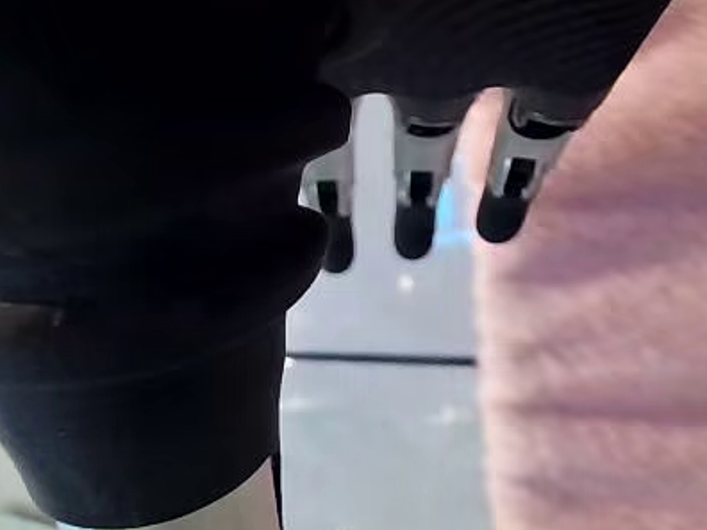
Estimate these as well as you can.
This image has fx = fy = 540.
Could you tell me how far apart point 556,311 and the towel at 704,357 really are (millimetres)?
60mm.
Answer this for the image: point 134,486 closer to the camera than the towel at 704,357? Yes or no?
Yes.
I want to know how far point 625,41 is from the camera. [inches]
3.0in.
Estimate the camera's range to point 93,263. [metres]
0.060m.
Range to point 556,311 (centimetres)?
24.0cm.
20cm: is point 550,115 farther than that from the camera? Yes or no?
No.
